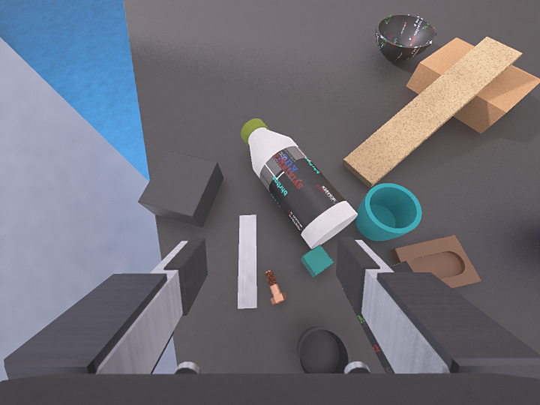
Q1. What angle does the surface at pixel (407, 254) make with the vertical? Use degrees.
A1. 90°

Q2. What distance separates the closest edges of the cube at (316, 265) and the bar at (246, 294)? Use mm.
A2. 43 millimetres

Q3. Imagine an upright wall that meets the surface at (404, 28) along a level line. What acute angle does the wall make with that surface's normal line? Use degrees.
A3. 58°

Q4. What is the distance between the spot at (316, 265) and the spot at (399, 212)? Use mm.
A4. 100 millimetres

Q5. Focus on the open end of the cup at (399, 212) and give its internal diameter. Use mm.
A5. 40 millimetres

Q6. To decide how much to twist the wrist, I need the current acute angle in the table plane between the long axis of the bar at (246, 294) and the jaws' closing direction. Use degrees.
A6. 88°

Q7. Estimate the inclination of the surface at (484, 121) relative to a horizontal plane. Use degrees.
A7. 90°

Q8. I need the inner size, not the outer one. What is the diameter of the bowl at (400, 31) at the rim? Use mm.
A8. 75 millimetres

